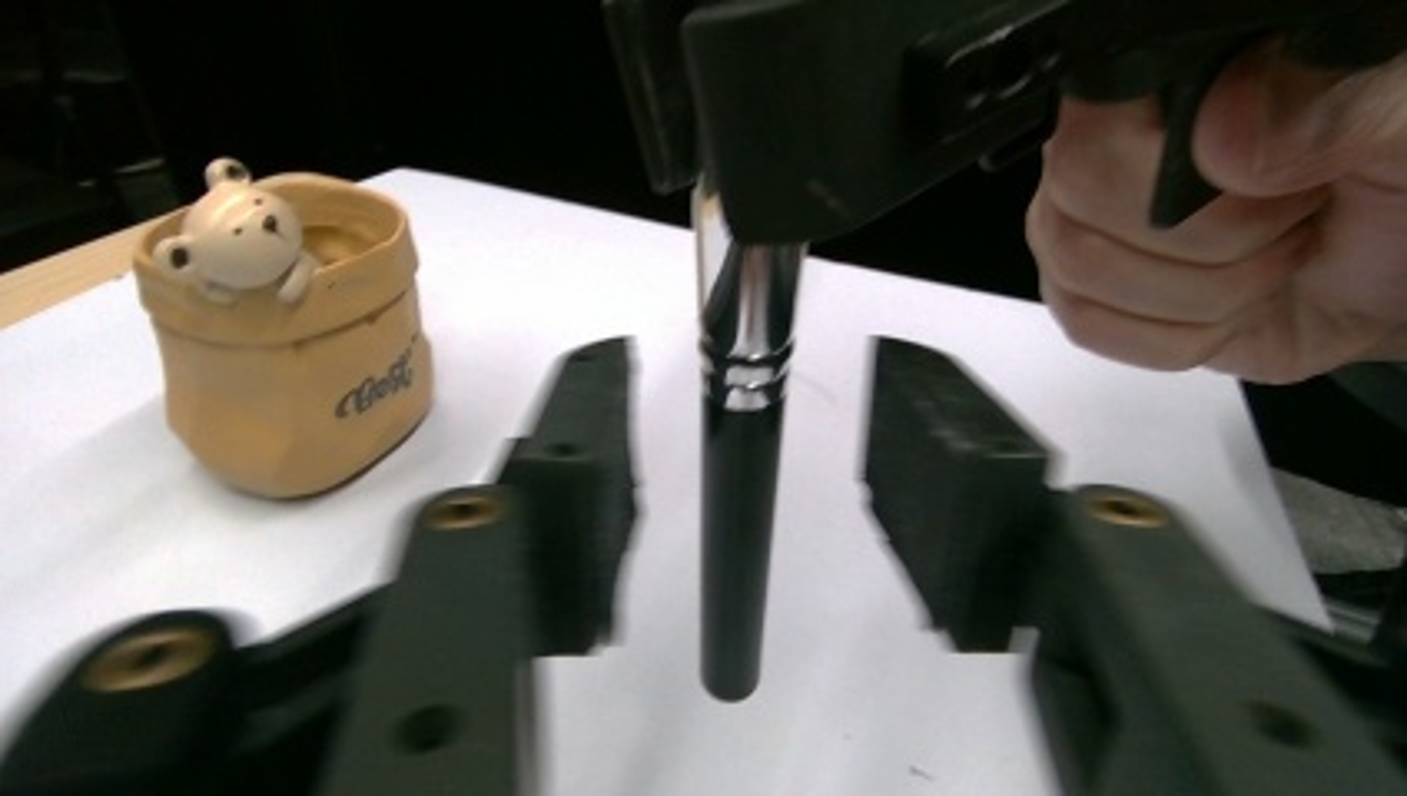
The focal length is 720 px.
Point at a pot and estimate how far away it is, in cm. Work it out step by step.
Location: (287, 339)
Endpoints: (254, 179), (328, 488)
Size in pixels = √((328 - 254)² + (488 - 179)²) = 318 px
Real size ≈ 9.8 cm
Distance = focal length · real size / size in pixels = 720 · 9.8 / 318 = 22.2 cm
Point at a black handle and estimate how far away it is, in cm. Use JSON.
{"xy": [738, 548], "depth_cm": 11.0}
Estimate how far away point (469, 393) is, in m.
0.291
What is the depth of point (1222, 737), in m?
0.048
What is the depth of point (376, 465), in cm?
25.3
